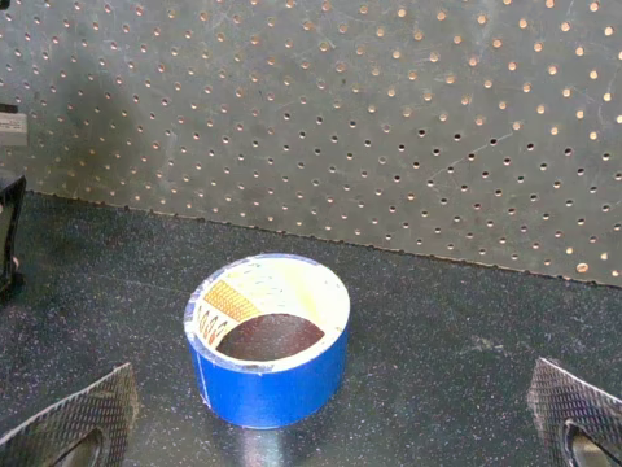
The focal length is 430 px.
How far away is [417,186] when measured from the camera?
32.2 cm

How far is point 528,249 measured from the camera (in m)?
0.322

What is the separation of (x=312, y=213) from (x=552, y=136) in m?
0.187

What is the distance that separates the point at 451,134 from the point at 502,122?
0.034m

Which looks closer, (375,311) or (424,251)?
(375,311)

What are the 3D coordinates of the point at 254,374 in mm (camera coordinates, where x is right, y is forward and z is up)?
(-26, 201, -66)

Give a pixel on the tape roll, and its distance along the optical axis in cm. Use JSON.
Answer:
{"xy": [268, 340], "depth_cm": 27.4}

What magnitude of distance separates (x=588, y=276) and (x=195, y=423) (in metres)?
0.301

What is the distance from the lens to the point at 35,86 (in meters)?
0.372

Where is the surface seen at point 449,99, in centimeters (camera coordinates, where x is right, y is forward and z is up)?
(9.5, 28.8, 9.2)

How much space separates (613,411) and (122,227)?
0.379 meters

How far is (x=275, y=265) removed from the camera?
0.266 m

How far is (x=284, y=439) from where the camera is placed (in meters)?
0.221

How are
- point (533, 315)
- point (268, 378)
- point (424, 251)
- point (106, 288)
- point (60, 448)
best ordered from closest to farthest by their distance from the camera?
point (60, 448), point (268, 378), point (533, 315), point (106, 288), point (424, 251)

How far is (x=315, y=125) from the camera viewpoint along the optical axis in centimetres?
32.2

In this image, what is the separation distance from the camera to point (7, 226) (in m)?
0.280

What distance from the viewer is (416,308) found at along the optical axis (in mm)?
299

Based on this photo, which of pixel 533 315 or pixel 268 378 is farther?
pixel 533 315
